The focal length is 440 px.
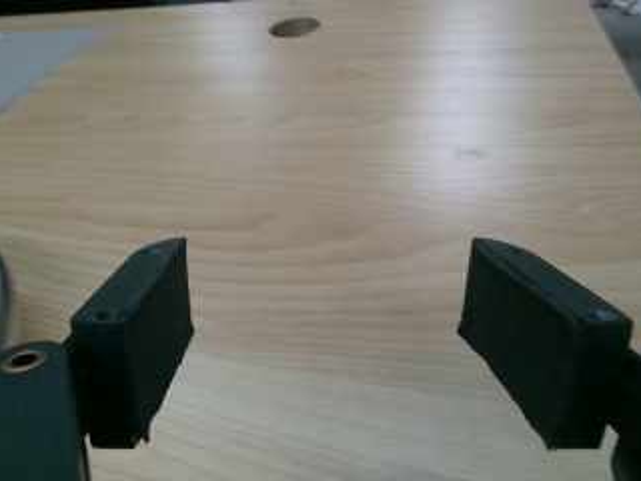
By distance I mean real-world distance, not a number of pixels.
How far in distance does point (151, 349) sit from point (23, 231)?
222mm

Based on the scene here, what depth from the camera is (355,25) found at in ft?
1.30

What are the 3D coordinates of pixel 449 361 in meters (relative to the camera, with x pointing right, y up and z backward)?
(0.048, -0.046, -0.167)

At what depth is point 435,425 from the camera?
0.497 ft

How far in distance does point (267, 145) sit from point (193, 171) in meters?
0.05

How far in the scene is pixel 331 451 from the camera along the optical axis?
0.15 m

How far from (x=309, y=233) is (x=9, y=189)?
21.0 cm

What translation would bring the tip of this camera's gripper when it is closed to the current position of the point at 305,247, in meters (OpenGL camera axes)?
(-0.009, 0.003, -0.101)

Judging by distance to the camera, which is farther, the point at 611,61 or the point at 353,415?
the point at 611,61

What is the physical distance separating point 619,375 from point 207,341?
0.15m

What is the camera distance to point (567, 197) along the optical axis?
0.22 metres

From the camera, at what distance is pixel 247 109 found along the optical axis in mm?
312

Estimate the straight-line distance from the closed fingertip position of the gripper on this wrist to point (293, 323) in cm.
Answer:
7.9

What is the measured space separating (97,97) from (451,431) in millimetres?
362

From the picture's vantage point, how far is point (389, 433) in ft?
0.49

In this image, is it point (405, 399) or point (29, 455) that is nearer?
point (29, 455)

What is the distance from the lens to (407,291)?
191 mm

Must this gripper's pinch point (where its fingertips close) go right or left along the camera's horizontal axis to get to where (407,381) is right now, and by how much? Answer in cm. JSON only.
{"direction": "right", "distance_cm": 3.1}

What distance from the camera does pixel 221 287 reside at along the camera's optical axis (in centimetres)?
20.1

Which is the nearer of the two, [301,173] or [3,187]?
[301,173]

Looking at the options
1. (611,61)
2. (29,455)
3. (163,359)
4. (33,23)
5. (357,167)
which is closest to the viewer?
(29,455)

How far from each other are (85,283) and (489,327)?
19.3cm

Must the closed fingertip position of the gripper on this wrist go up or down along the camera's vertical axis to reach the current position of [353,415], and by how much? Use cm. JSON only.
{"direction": "down", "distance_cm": 5.6}

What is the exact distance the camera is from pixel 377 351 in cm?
17.2

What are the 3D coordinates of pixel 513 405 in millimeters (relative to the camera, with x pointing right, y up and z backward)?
(66, -57, -154)

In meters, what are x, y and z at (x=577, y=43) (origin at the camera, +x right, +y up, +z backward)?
(0.186, 0.144, -0.327)

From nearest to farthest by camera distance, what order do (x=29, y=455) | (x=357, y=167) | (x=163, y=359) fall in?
(x=29, y=455) → (x=163, y=359) → (x=357, y=167)
